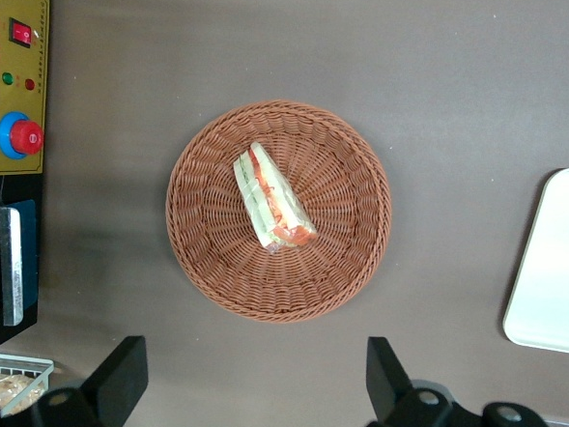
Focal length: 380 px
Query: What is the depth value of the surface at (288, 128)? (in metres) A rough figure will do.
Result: Roughly 0.50 metres.
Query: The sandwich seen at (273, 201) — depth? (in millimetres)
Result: 433 millimetres or so.
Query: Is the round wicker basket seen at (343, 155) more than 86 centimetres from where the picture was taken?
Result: no
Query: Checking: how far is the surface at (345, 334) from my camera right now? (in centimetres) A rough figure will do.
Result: About 57 centimetres.
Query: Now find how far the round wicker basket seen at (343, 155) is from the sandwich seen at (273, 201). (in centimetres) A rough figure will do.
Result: Roughly 13 centimetres.
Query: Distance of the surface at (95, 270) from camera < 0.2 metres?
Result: no
